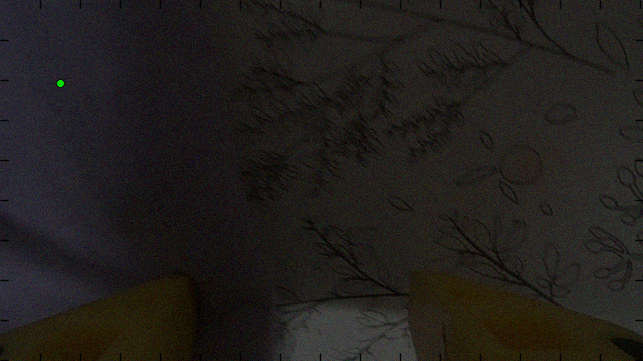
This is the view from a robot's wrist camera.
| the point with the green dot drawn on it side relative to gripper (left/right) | left |
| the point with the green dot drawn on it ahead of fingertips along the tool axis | 0.019 m |
